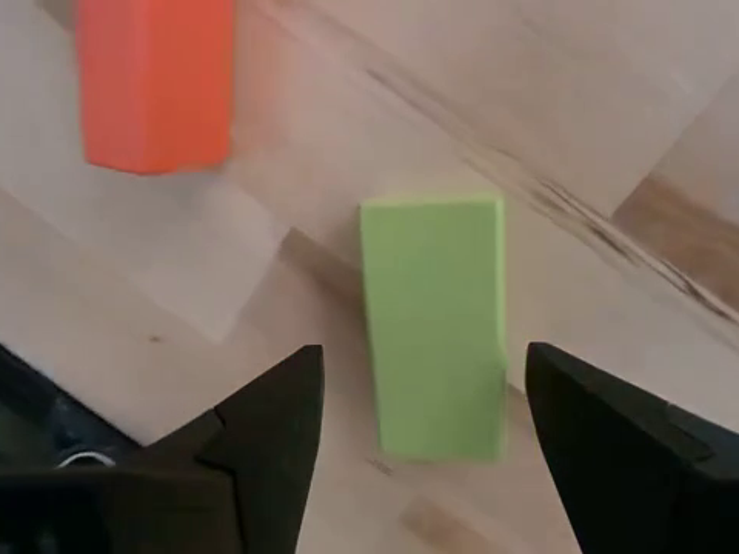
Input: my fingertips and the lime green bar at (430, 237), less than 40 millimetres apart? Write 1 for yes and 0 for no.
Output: 1
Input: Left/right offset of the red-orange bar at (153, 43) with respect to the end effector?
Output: 5.2 centimetres to the left
